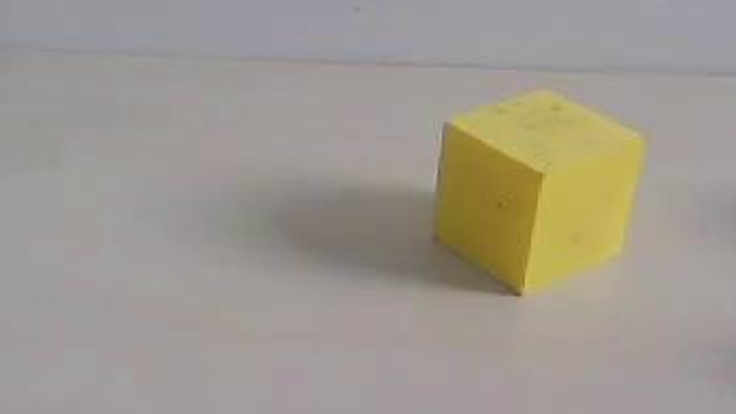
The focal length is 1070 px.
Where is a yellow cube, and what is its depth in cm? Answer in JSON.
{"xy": [538, 190], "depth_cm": 42.8}
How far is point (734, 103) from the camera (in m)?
0.608
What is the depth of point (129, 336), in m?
0.436
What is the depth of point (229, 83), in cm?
63.8
